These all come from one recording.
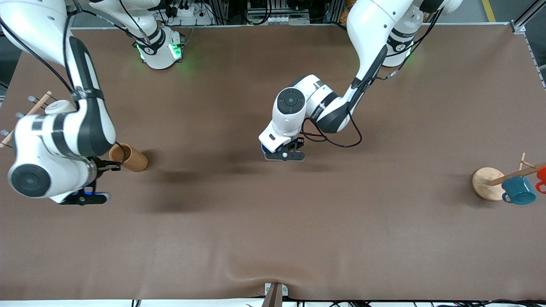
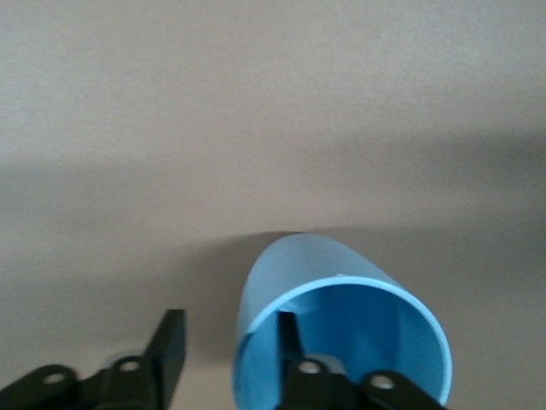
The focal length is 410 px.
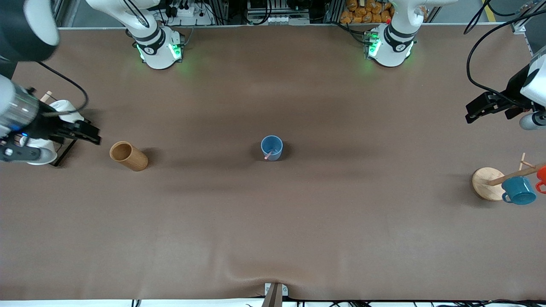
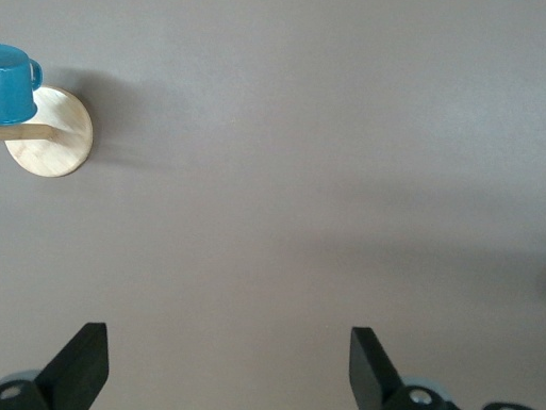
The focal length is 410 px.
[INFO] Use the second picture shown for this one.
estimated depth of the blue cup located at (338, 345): 0.215 m
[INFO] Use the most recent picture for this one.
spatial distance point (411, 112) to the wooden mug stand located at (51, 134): 0.512 m
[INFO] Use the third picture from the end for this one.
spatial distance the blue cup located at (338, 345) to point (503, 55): 0.180 m
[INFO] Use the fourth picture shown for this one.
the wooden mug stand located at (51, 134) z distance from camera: 0.575 m
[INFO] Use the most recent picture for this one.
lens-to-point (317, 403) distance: 0.657 m
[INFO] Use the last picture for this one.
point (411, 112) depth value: 0.579 m
